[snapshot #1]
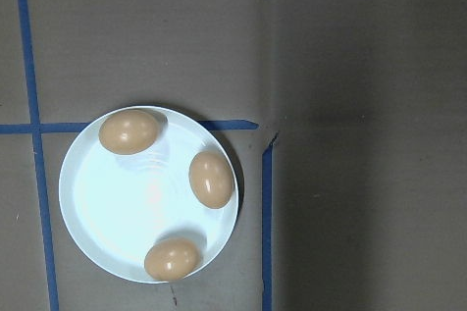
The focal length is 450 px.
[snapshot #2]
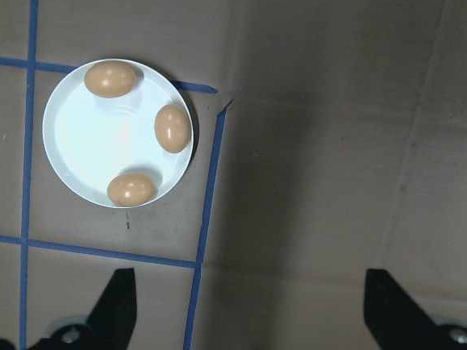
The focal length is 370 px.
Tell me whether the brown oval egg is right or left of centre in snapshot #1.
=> left
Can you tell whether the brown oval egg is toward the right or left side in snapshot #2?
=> left
